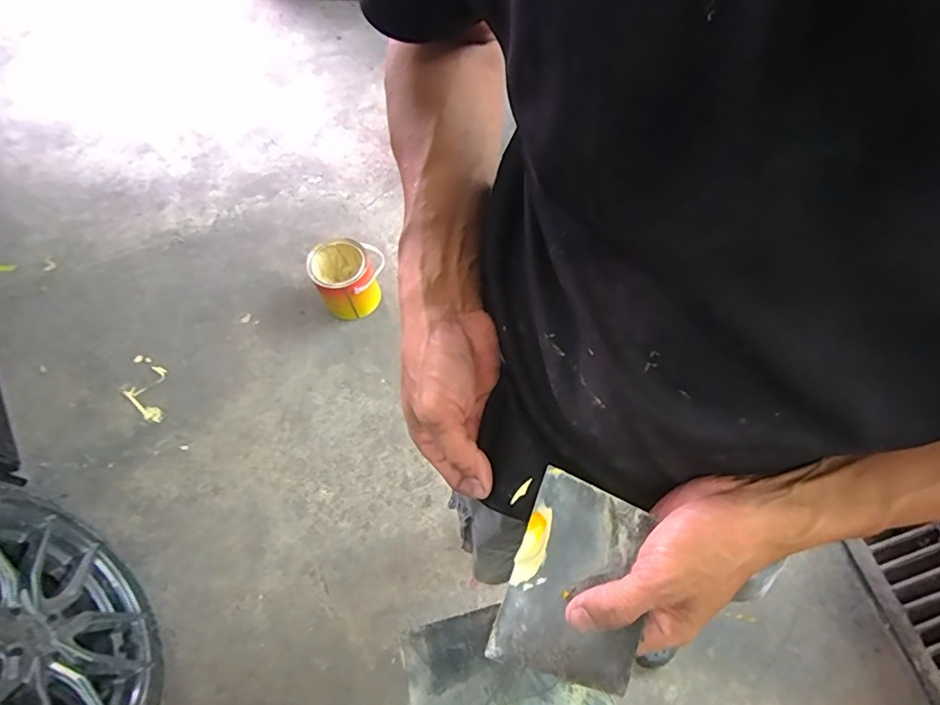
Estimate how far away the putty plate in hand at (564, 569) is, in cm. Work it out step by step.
Opposite edges: (612, 495), (553, 676)
Physical size: about 11.8 cm
Apparent size = sqrt((612 - 553)^2 + (676 - 495)^2) = 190 px
Focal length: about 510 px
Distance = focal length * physical size / apparent size = 510 * 11.8 / 190 = 31.7 cm
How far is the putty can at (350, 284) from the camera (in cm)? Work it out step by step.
Opposite edges: (345, 238), (345, 320)
Physical size: about 22.8 cm
Apparent size = 320 - 238 = 82 px
Distance = focal length * physical size / apparent size = 510 * 22.8 / 82 = 141.8 cm
